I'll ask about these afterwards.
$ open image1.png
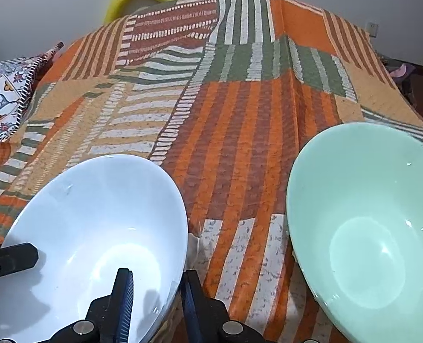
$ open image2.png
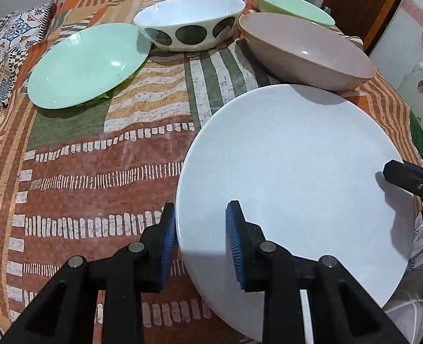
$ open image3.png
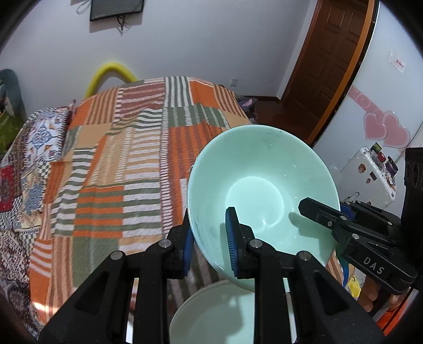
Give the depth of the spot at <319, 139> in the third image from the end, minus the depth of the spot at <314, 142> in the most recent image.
-1.068 metres.
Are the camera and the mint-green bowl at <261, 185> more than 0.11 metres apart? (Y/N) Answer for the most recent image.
Y.
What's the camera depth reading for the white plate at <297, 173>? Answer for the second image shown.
About 0.144 metres.
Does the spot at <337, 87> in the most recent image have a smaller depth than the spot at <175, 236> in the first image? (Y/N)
N.
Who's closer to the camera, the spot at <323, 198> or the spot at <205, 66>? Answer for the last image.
The spot at <323, 198>.
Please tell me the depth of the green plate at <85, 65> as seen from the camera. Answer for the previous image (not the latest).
About 0.213 metres.
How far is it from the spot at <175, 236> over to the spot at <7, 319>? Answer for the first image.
About 0.119 metres.
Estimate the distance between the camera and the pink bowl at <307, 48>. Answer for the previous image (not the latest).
About 0.208 metres.
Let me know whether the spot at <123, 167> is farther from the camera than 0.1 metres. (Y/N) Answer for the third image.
Y.
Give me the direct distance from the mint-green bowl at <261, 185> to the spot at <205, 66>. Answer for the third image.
About 1.554 metres.
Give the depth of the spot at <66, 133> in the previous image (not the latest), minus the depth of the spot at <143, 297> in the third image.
0.125 metres.
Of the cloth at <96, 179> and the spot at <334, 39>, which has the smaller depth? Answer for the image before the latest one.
The cloth at <96, 179>.
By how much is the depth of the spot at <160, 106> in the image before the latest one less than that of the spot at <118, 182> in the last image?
0.124 metres.
